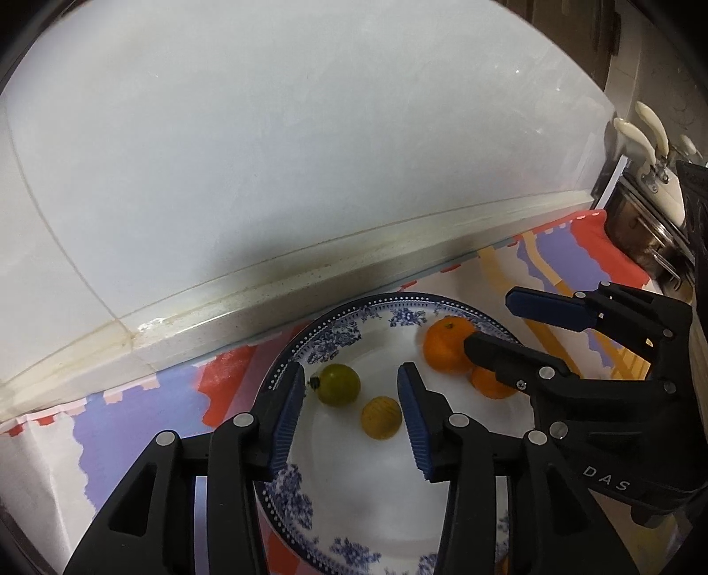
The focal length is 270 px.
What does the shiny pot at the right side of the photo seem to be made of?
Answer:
It seems to be made of metal.
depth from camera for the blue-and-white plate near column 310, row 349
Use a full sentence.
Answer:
The blue-and-white plate near column 310, row 349 appears at a camera distance of 18.5 cm.
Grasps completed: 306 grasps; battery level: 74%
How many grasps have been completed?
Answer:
306 grasps
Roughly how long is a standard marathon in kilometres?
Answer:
About 42 kilometres
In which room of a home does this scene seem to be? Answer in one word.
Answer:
Kitchen
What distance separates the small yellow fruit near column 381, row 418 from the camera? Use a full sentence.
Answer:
By my estimate, the small yellow fruit near column 381, row 418 is 14.9 cm from the camera.
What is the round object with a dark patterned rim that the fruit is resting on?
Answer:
It is a plate.
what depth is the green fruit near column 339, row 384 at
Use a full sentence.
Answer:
The range from the camera to the green fruit near column 339, row 384 is 15.9 cm.
